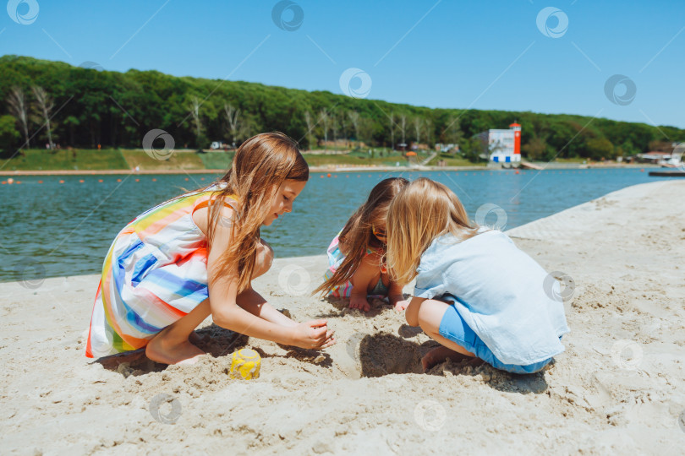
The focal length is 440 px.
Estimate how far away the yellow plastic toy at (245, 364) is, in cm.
211.1
